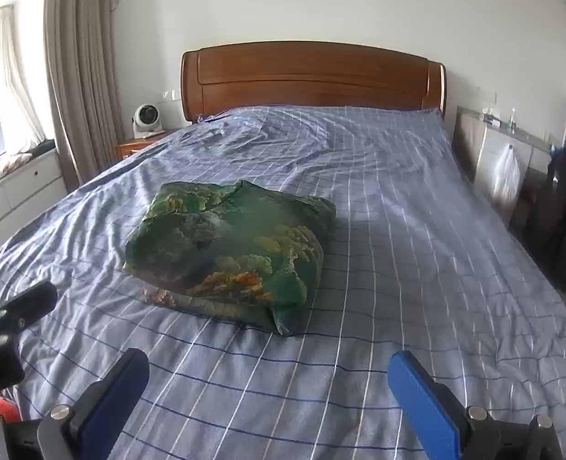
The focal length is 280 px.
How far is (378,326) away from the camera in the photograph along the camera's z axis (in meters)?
0.370

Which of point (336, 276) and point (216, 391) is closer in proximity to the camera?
point (216, 391)

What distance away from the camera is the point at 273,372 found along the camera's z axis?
304 millimetres

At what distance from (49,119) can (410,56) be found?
2.559 meters

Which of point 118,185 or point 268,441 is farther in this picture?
point 118,185

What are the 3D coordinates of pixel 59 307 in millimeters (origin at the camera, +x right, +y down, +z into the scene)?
(-424, 131, 400)

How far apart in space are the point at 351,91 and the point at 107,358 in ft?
6.148

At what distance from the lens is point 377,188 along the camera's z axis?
2.759ft

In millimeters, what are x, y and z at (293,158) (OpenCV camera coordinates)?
(43, -288, 1124)

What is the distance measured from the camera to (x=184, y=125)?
6.694 ft

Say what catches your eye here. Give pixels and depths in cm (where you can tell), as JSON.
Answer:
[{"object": "wooden headboard", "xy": [308, 78], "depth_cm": 167.6}, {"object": "curtain", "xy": [78, 68], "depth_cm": 146.8}, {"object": "white bag", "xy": [506, 178]}, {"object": "blue checked cover", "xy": [401, 252], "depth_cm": 54.5}, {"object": "small fan", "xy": [148, 121], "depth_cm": 190.2}]

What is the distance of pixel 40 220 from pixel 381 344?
3.449ft

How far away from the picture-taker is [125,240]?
58.3 centimetres

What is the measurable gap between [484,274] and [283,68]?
5.585 ft

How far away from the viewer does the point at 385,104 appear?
1.670 metres

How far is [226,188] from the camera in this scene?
0.542m

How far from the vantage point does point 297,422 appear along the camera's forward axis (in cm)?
24.7

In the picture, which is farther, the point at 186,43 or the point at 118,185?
the point at 186,43
